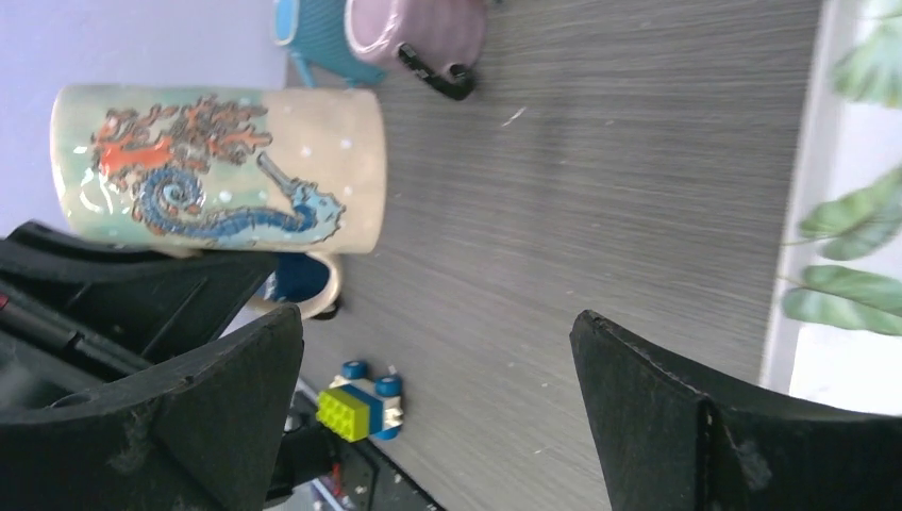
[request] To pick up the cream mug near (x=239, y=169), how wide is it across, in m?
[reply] Roughly 0.074 meters
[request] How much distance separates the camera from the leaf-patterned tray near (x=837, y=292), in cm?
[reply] Roughly 22.5 centimeters
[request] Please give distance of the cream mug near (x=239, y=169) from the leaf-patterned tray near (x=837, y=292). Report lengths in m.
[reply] Roughly 0.293 meters
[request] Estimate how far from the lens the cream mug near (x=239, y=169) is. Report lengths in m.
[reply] Roughly 0.206 meters
